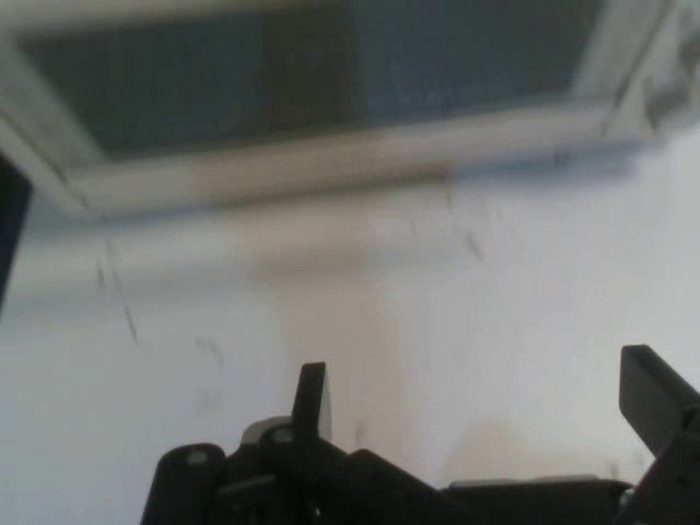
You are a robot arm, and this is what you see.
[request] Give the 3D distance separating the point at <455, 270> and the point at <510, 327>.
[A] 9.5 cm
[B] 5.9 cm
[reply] [B]
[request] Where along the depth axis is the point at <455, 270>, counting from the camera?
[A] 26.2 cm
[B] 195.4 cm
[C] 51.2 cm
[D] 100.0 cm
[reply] [C]
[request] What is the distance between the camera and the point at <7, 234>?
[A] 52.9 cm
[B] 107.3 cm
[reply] [A]
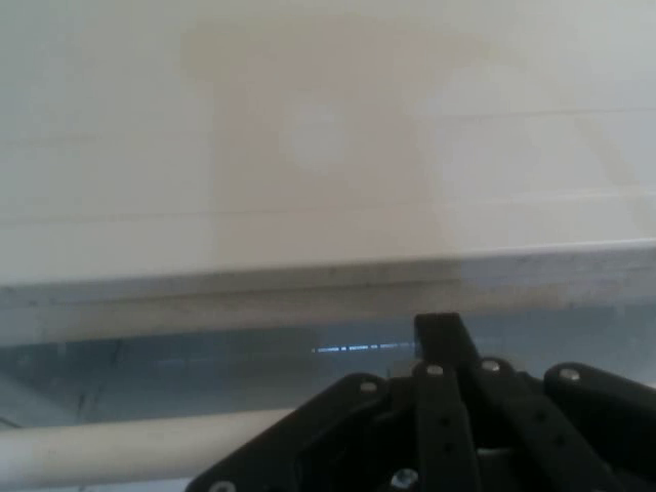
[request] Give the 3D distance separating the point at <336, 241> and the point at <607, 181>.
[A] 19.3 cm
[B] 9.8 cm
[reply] [B]
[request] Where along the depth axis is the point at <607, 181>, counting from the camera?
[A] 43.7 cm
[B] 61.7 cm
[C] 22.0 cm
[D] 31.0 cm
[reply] [C]
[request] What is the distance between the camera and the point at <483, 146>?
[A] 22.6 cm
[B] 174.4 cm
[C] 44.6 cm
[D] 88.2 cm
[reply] [A]
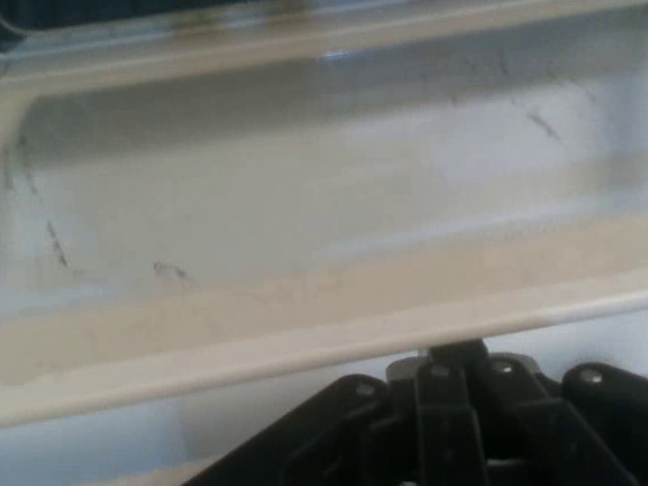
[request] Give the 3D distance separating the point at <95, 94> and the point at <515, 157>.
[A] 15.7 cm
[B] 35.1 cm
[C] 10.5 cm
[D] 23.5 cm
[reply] [D]
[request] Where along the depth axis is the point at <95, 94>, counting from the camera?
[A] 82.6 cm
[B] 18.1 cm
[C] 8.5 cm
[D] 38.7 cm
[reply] [D]
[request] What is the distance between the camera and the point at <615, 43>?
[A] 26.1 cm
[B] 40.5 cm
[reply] [B]
